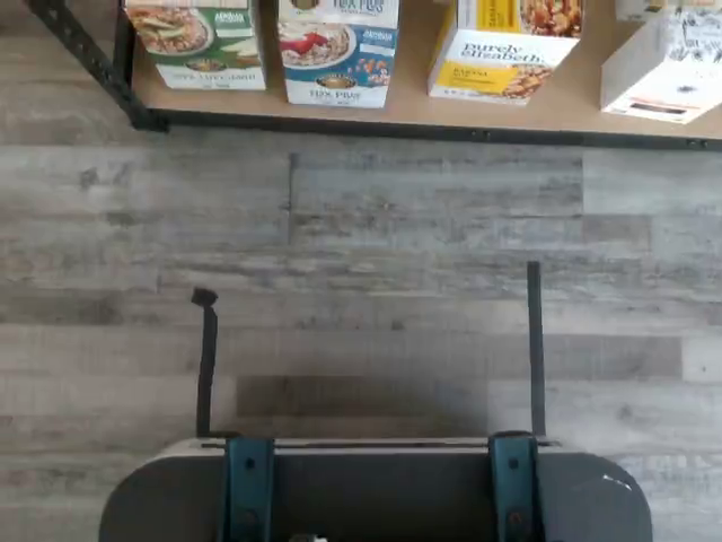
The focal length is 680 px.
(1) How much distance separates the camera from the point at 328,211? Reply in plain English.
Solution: Approximately 0.964 meters.
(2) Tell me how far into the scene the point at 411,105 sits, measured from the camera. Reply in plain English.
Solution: About 0.906 meters from the camera.
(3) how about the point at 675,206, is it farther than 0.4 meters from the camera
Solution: Yes
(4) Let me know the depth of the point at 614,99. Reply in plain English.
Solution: It's about 0.876 meters away.
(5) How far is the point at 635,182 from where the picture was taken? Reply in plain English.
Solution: 0.992 meters from the camera.
